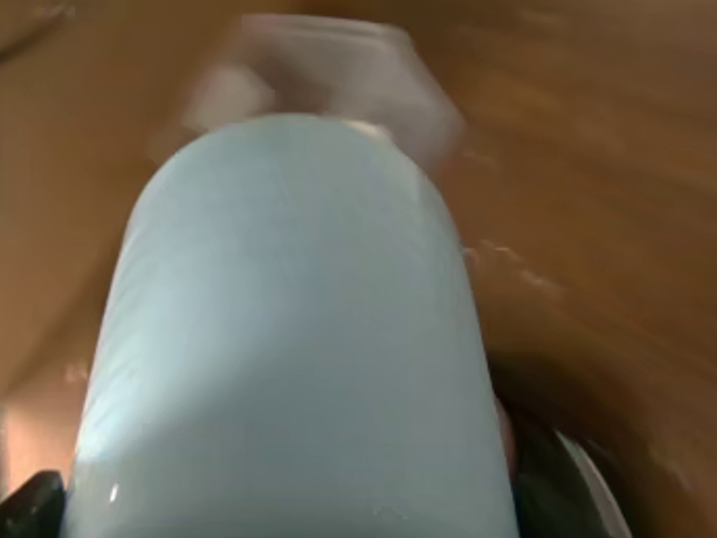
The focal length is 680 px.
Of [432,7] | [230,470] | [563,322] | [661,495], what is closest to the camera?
[230,470]

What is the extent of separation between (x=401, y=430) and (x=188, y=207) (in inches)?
1.97

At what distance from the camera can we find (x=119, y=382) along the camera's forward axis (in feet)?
0.284

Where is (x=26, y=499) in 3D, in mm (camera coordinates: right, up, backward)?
(-42, -29, -80)

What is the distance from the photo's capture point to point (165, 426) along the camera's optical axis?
0.254 feet

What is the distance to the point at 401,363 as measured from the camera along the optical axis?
86mm

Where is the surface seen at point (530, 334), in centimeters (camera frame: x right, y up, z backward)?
(10.1, -3.9, -42.3)

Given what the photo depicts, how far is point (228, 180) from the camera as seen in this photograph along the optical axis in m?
0.108

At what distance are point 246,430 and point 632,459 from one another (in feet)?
1.044

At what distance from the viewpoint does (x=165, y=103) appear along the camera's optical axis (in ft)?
3.021

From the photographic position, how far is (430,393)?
8.6 centimetres

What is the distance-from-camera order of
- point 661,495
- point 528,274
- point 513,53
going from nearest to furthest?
point 661,495, point 528,274, point 513,53

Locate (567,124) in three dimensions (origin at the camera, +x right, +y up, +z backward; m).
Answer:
(0.144, 0.101, -0.493)

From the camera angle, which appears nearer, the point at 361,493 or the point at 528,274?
the point at 361,493

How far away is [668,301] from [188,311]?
13.54 inches

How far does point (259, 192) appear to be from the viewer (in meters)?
0.105

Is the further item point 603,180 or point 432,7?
point 432,7

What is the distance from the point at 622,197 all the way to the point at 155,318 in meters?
0.391

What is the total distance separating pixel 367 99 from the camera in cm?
50.4

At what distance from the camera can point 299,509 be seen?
7.0 cm

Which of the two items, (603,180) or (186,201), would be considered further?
(603,180)

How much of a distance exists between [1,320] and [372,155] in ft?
3.146
